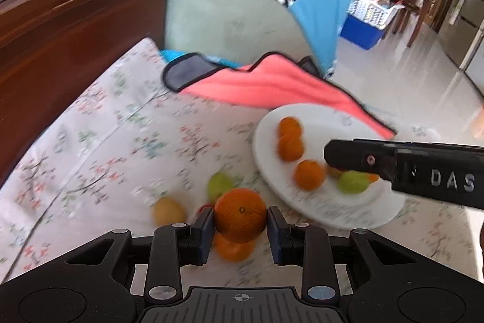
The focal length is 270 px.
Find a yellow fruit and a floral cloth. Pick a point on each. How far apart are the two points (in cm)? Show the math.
Yellow fruit: pixel (169, 211), depth ~ 22.5 cm
Floral cloth: pixel (97, 129), depth ~ 29.3 cm
Offset across the image ~ 13.6 cm
Depth offset = 29.3 - 22.5 = 6.8 cm
Distance = sqrt(offset across the image**2 + depth offset**2) = sqrt(13.6**2 + 6.8**2) = 15.2 cm
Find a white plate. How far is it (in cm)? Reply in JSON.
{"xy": [329, 206], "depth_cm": 27.2}
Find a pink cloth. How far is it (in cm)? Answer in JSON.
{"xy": [267, 82], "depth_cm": 38.4}
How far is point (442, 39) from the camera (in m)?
2.749
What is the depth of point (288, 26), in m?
0.421
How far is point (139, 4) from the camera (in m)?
0.350
